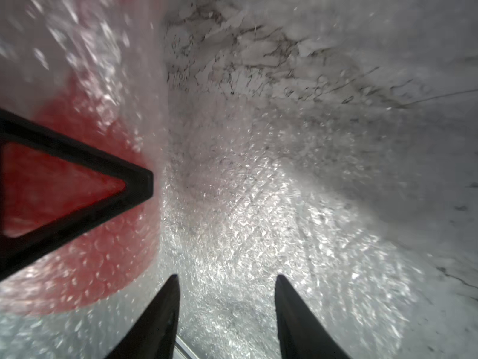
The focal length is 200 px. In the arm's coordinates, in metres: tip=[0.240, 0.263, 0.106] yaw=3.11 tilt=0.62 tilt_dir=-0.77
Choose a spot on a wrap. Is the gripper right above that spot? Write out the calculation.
Wrap: pixel (243, 232)
Where the gripper would land: (279, 230)
Gap right in the picture ≈ -0.035 m
Gap up in the picture ≈ -0.007 m
Picture right, in the arm's axes = (cos(yaw), sin(yaw)) = (cos(3.11), sin(3.11)) = (-1.000, 0.032)
Picture up, in the arm's axes = (-sin(yaw), cos(yaw)) = (-0.032, -1.000)
Move = gap right × picture right + gap up × picture up = -0.035 × (-1.000, 0.032) + (-0.007) × (-0.032, -1.000) = (0.035, 0.006) m
Target = tip + move = (0.240, 0.263) + (0.035, 0.006) = (0.275, 0.269) m
Length of the move = √(0.035² + 0.006²) = 0.036 m
Lined up (within 0.02 m)? 0.036 ≥ 0.02, so no
